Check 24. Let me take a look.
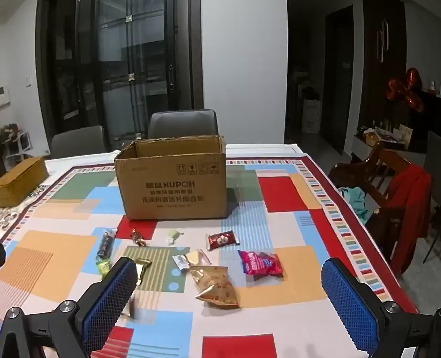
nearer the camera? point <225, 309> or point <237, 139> Point <225, 309> is nearer the lens.
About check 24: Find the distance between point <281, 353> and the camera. Approximately 22.1cm.
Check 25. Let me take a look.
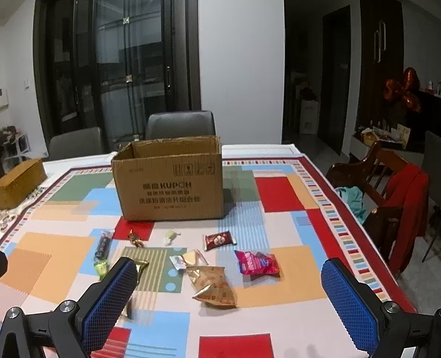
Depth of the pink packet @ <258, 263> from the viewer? I'd estimate 34.3cm.
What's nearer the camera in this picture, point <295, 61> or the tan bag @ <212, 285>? The tan bag @ <212, 285> sits closer.
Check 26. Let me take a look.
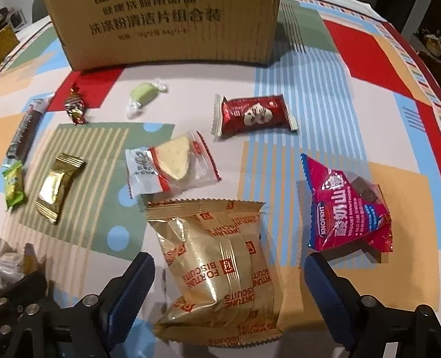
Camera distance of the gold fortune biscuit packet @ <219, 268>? Estimated at 9.3cm.
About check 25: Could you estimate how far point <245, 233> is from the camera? 45.4cm from the camera.
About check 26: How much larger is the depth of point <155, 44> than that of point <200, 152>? 3.2cm farther.
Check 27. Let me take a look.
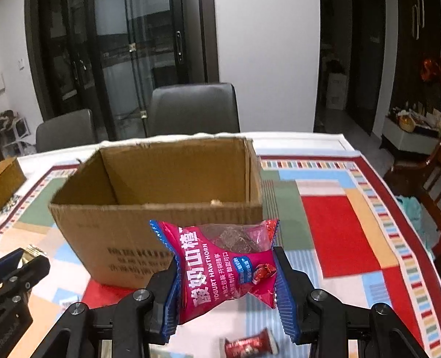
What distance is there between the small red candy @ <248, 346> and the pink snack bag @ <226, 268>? It comes to 17.1cm.
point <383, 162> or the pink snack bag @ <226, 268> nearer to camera The pink snack bag @ <226, 268>, I think.
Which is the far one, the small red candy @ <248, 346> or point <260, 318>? Point <260, 318>, I'd say.
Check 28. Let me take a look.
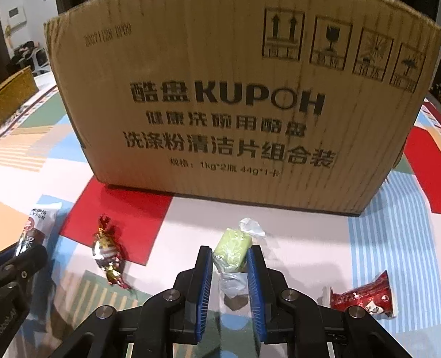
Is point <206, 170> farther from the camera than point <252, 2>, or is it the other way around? That would be point <206, 170>.
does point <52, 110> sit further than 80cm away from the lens No
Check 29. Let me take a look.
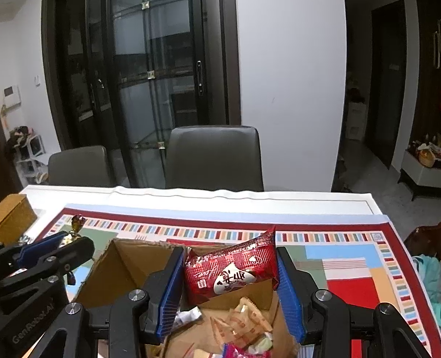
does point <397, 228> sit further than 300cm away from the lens No
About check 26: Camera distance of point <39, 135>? Point <39, 135> sits about 18.3cm away.
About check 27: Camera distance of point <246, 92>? Depth: 129.1cm.
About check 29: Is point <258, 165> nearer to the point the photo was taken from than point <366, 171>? Yes
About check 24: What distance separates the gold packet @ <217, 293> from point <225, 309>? Looks like 3.2cm.
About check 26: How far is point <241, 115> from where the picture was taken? About 15.6cm.
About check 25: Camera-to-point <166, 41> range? Close to 143.1cm.
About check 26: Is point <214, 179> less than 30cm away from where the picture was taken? Yes
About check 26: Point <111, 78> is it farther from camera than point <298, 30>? No
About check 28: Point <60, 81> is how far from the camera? Depth: 11.3cm.
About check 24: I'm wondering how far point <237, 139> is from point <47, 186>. 132.2cm or so.
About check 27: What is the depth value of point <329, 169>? About 48.9cm.
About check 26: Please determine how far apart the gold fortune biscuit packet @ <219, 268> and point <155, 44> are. That's roughly 20.8cm.
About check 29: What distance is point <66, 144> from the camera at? 166.9cm, roughly.
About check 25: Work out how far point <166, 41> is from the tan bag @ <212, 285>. My estimate is 169.5cm.
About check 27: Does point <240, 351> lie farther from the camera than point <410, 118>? No
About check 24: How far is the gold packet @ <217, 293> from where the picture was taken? 29.5cm, roughly.
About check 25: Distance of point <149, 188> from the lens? I'd estimate 45.5cm.
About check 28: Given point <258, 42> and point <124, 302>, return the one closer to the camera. Point <258, 42> sits closer.
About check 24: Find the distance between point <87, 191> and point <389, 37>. I get 305.8cm.
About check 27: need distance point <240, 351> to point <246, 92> approx 131.9cm
